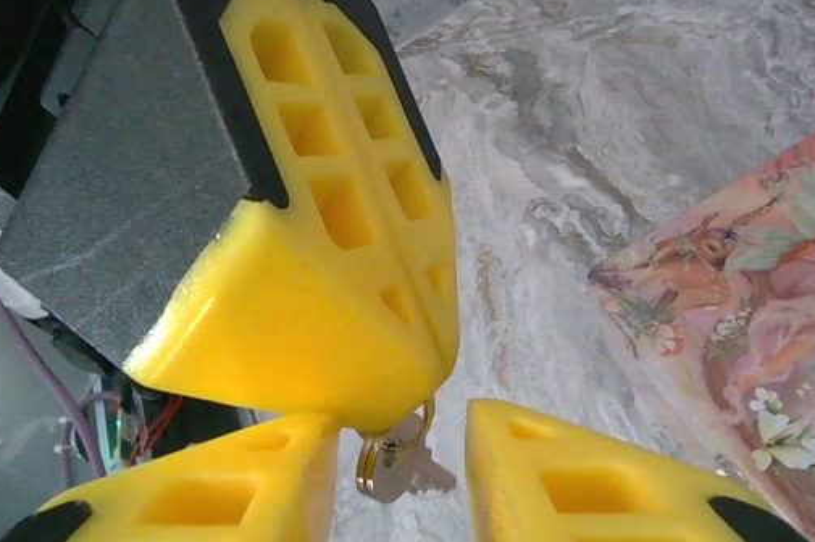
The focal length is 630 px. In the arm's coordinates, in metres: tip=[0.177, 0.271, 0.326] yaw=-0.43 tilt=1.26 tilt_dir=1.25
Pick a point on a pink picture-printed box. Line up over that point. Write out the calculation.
Pink picture-printed box: pixel (793, 291)
Going straight down, the gripper lands at: (398, 432)
Offset right in the image ≈ 0.131 m
Offset up in the image ≈ 0.143 m
Image right, in the arm's axes = (cos(yaw), sin(yaw)) = (cos(-0.43), sin(-0.43)) = (0.909, -0.417)
Image up, in the arm's axes = (-sin(yaw), cos(yaw)) = (0.417, 0.909)
Move = offset right * image right + offset up * image up = 0.131 * (0.909, -0.417) + 0.143 * (0.417, 0.909) = (0.179, 0.075) m
Target = tip + move = (0.177, 0.271) + (0.179, 0.075) = (0.356, 0.346) m
Length of the move = sqrt(0.179^2 + 0.075^2) = 0.194 m
Already lined up (within 0.02 m)? 0.194 >= 0.02, so no
